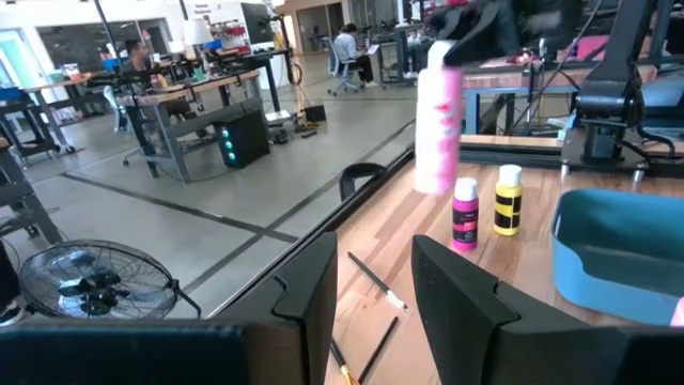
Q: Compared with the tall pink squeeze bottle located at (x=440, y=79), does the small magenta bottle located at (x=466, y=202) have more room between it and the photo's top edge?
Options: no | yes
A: yes
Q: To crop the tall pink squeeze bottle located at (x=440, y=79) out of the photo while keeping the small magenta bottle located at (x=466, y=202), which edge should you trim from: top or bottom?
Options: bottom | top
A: top
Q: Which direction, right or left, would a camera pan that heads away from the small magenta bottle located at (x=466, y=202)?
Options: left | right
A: left
